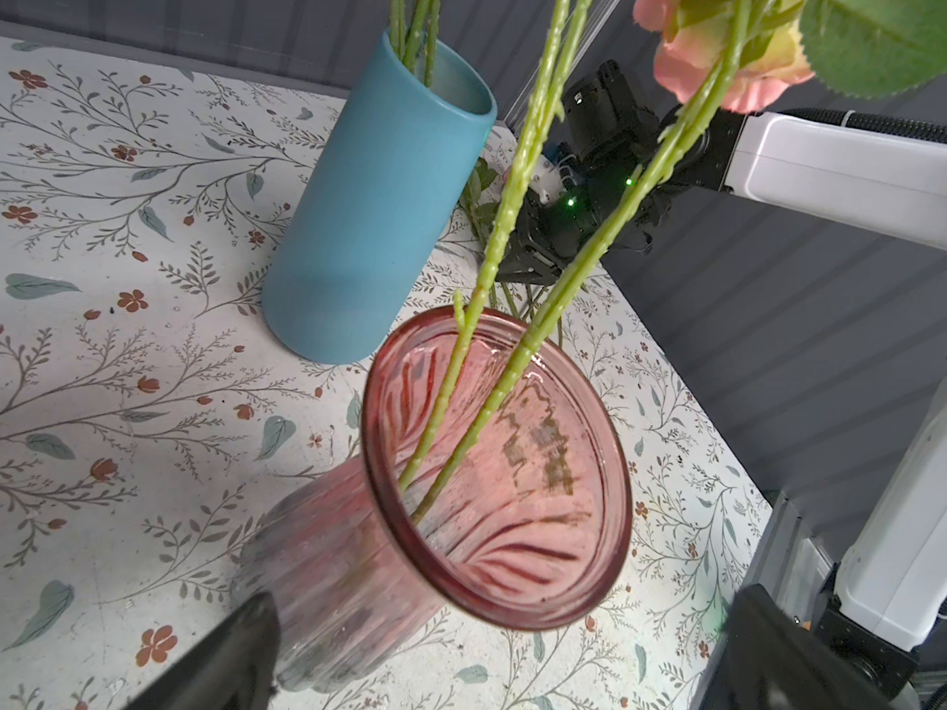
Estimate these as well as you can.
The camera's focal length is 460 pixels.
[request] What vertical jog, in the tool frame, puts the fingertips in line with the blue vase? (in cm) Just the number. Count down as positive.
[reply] -5
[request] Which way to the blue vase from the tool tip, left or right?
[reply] left
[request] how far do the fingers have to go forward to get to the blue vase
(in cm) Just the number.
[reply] 21
